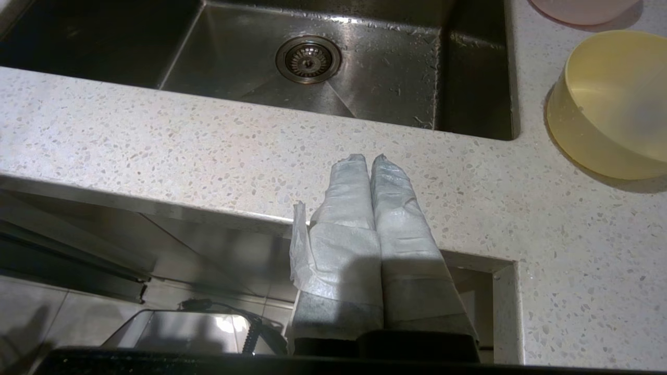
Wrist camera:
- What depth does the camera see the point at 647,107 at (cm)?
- approximately 25.4 cm
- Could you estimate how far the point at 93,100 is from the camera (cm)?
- approximately 27.6 cm
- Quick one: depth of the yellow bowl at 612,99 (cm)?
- approximately 26.7 cm
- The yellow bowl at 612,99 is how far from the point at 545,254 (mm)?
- approximately 155 mm
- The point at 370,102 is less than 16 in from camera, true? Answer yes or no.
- no
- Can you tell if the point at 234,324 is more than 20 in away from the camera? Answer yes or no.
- yes
